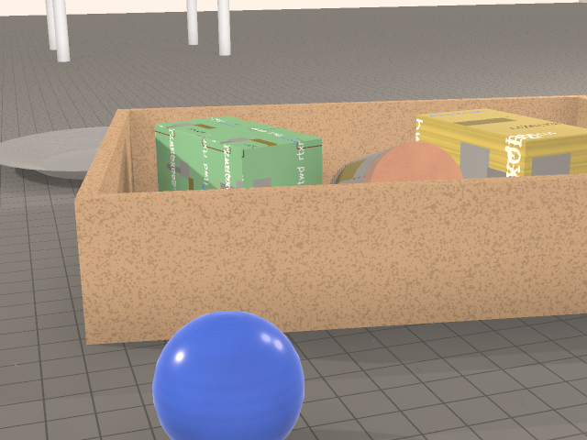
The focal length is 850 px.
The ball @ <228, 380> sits 29 cm from the camera.
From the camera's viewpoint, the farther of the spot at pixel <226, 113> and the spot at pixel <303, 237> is the spot at pixel <226, 113>.
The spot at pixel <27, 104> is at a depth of 126 cm.
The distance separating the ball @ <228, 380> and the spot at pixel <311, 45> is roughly 211 cm.
